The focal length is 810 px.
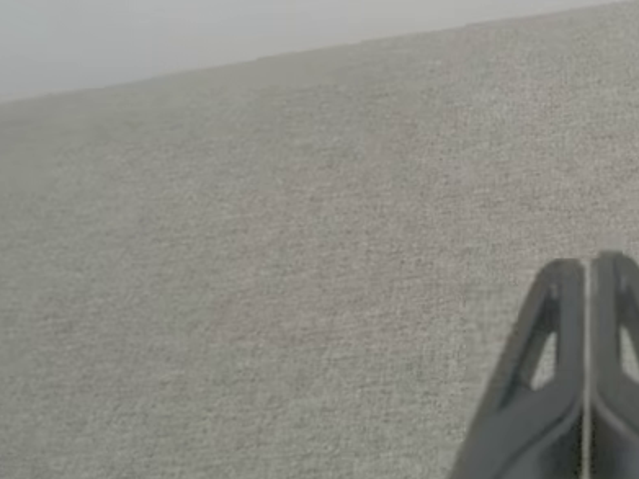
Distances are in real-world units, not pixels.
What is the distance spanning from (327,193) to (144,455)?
0.11 m

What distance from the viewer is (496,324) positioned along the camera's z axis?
245mm

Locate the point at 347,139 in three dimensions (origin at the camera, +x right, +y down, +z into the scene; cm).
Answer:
(1.2, -4.2, 35.4)

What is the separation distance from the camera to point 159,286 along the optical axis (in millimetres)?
310

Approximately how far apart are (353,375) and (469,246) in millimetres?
58

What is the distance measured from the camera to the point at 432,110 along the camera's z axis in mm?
356

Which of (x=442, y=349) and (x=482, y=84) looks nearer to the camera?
(x=442, y=349)

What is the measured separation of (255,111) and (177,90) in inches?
2.95

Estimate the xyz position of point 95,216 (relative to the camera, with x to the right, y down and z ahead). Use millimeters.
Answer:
(-85, -10, 365)

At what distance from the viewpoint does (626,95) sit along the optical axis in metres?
0.32

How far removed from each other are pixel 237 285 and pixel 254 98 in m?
0.15

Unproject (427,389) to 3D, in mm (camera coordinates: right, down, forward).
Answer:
(30, 43, 236)

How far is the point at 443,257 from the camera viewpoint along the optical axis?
0.897 ft

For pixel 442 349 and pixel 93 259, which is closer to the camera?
pixel 442 349

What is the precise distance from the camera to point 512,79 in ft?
1.17

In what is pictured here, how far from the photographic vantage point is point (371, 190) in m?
0.32

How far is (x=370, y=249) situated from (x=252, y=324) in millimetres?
44

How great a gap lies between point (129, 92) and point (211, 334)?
0.790 feet

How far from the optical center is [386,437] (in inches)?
9.06

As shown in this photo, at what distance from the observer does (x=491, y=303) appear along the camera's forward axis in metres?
0.25
